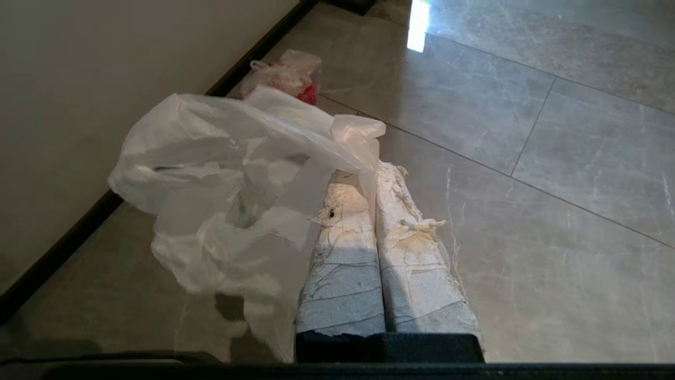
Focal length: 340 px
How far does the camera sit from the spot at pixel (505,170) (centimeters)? about 79.6 centimeters
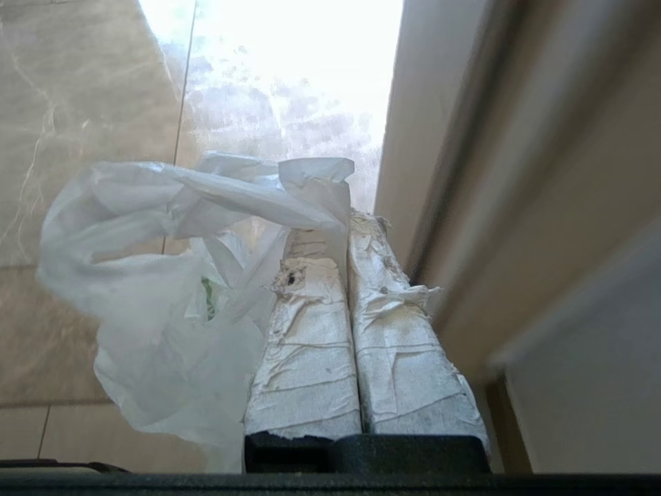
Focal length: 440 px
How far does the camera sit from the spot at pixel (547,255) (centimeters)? about 28.2 centimeters
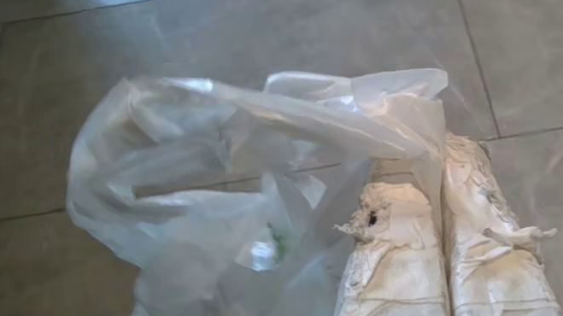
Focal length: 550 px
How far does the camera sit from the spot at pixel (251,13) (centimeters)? about 101.1 centimeters
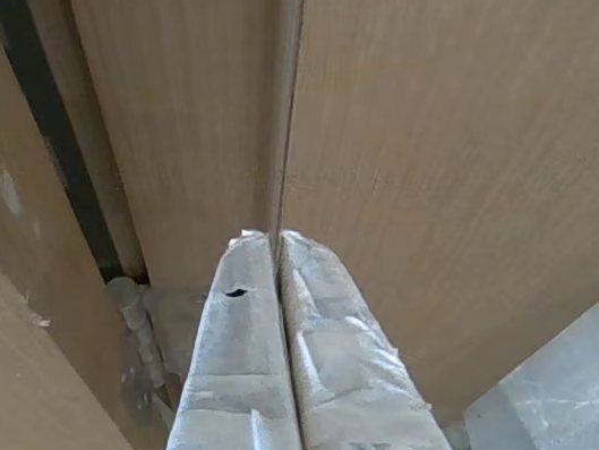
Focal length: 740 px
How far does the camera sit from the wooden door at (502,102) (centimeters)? about 23.4 centimeters
